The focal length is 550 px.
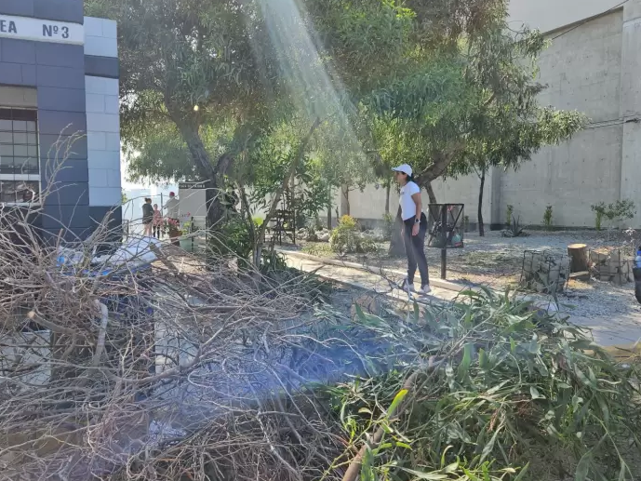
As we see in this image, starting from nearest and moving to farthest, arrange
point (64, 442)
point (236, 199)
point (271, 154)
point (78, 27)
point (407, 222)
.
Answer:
point (64, 442)
point (78, 27)
point (407, 222)
point (236, 199)
point (271, 154)

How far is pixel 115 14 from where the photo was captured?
7.75m

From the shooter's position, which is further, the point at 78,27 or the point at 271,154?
the point at 271,154

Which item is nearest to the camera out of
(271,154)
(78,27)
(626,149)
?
(78,27)

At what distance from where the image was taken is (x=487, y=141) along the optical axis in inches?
458

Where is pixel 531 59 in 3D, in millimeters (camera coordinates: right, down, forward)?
(4714, -4067, 12740)

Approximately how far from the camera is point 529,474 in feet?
8.17

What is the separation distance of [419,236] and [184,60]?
405cm

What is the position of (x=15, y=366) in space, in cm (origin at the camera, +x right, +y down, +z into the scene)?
(-153, 63, 269)

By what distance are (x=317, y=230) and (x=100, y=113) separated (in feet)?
40.4

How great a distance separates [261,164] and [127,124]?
372cm

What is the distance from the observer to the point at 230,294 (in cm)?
335

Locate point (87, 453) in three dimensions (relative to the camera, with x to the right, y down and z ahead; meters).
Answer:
(-0.94, 0.86, 2.18)

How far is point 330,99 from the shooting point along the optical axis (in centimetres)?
742

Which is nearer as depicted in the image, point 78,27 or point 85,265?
point 85,265

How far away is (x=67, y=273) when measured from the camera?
283cm

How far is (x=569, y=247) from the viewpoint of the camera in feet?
31.6

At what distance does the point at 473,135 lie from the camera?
1111 cm

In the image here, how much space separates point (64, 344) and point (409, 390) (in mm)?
1696

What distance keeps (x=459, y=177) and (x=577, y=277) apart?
51.1 feet

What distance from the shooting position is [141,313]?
9.56ft

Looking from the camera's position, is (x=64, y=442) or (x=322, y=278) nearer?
(x=64, y=442)

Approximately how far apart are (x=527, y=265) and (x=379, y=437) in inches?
265
